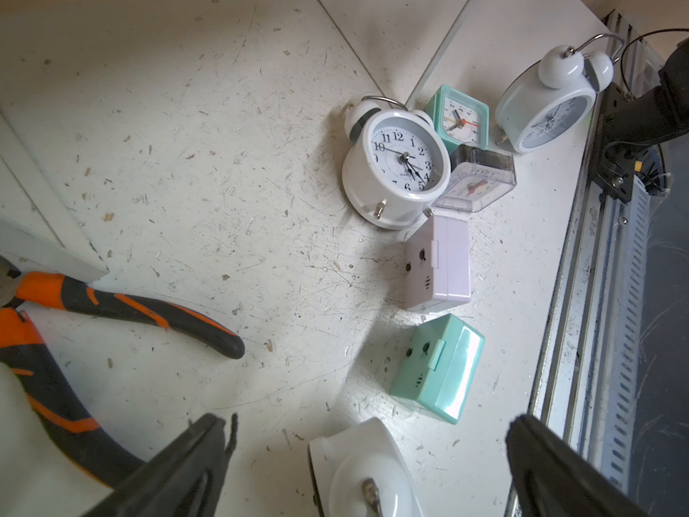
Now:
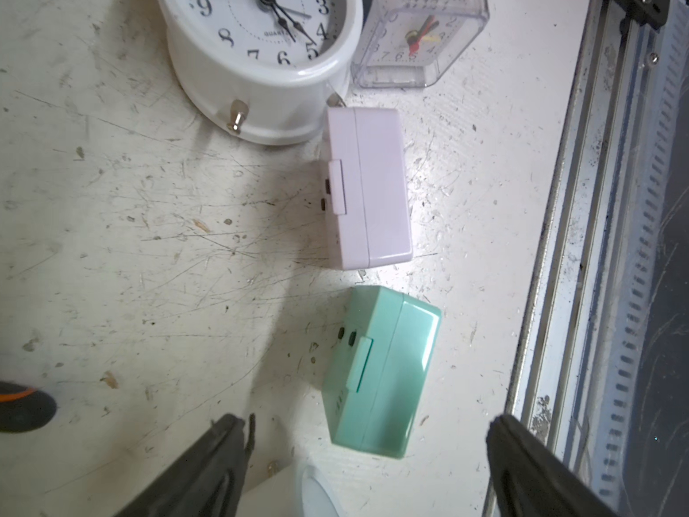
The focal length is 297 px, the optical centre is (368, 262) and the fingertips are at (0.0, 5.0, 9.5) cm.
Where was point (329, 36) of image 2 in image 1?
[430, 179]
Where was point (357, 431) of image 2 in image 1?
[431, 396]
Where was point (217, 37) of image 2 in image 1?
[382, 172]
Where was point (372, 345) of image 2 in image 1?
[445, 345]
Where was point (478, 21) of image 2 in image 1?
[510, 185]
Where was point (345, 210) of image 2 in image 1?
[437, 266]
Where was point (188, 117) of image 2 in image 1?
[341, 205]
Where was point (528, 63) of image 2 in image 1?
[537, 210]
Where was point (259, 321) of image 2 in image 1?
[357, 332]
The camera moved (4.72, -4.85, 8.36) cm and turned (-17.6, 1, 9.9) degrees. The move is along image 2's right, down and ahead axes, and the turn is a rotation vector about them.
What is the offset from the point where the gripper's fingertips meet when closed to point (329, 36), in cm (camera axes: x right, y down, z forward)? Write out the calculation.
Match in image 1: (430, 179)
Lens distortion: small
With the camera's turn undone = (430, 179) rotated by (17.6, -1, -9.9) degrees = (408, 57)
Parallax in x = 408 - 329 = 79 px
Pixels from centre = 408 - 368 = 40 px
Depth = (focal length · move right - pixels from centre · move ahead) / parallax = (297 · 4.72 - 40 · 8.36) / 79 = (1401.84 - 334.4) / 79 = 1067.44 / 79 = 13.5 cm
Right of the camera ≈ -1.8 cm
Down from the camera ≈ -9.7 cm
Offset = (right, down, depth) - fingertips = (-1.8, -9.7, 13.5) - (0.0, 5.0, 9.5) = (-1.8, -14.7, 4.0) cm
Would closing now pinch that exact spot? no
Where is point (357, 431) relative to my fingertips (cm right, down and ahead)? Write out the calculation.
Match in image 1: (431, 396)
Lens distortion: small
With the camera's turn undone = (431, 396) rotated by (17.6, -1, -9.9) degrees = (434, 286)
Parallax in y = 286 - 431 = -145 px
Pixels from centre = 286 - 262 = 24 px
Depth = (focal length · move down - pixels from centre · move ahead) / parallax = (297 · (-4.85) - 24 · 8.36) / (-145) = (-1440.45 - 200.64) / (-145) = -1641.09 / (-145) = 11.3 cm
Right of the camera ≈ -0.4 cm
Down from the camera ≈ 6.0 cm
Offset = (right, down, depth) - fingertips = (-0.4, 6.0, 11.3) - (0.0, 5.0, 9.5) = (-0.4, 1.0, 1.8) cm
Would closing now pinch that exact spot? maybe
